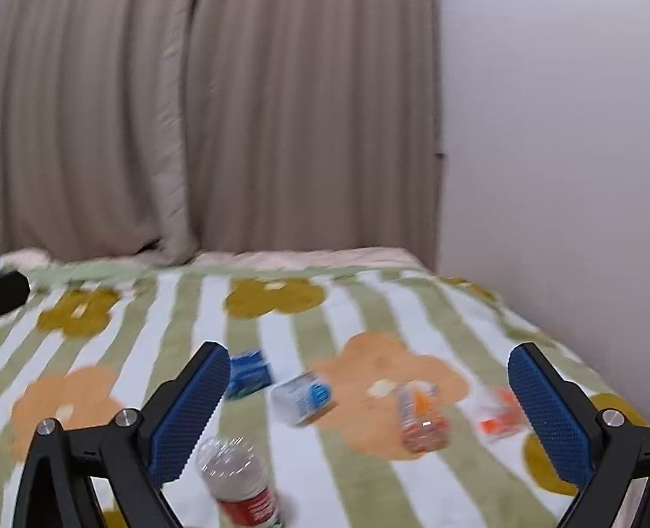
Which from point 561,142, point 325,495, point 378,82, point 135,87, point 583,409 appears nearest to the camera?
point 583,409

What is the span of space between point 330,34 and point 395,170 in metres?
0.596

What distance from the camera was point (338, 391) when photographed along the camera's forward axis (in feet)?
1.631

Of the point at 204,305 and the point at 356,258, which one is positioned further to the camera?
the point at 356,258

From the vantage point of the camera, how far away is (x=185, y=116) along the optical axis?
1.008 m

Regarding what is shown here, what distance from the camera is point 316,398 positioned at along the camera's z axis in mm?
438

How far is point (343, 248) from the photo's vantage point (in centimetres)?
128.9

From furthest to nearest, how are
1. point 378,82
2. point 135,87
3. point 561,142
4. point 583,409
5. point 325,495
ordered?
point 378,82 → point 135,87 → point 561,142 → point 325,495 → point 583,409

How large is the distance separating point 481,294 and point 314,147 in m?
0.788

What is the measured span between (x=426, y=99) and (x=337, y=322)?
94.9 centimetres

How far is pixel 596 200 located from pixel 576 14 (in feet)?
1.538

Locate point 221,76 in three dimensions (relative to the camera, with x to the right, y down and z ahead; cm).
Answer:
(-39.4, -66.4, 102.7)

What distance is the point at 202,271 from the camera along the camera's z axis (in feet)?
2.955

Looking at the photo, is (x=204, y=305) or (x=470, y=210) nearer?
(x=204, y=305)

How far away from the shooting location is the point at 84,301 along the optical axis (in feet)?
2.477

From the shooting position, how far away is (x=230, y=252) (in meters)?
1.212

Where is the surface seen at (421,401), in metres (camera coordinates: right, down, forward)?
(0.117, 0.174, 0.382)

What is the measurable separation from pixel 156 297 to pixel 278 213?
0.575m

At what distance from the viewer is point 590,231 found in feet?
1.797

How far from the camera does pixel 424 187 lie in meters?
1.208

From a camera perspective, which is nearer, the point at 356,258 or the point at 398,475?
the point at 398,475

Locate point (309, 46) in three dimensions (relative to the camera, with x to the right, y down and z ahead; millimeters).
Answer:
(-80, -801, 1045)

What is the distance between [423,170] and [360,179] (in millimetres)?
244
